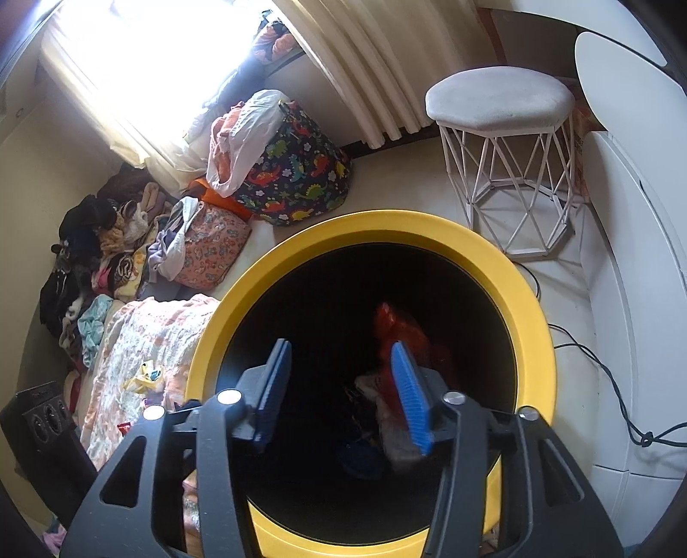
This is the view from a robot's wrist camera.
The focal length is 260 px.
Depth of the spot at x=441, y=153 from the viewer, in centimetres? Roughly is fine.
roughly 99cm
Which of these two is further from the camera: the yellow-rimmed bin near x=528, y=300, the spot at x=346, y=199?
the spot at x=346, y=199
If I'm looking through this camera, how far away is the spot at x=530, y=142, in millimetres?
roughly 743mm
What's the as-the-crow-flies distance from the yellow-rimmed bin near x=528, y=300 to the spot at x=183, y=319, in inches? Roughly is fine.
roughly 17in
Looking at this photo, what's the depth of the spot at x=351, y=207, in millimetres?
roughly 1116mm
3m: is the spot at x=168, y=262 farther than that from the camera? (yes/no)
no
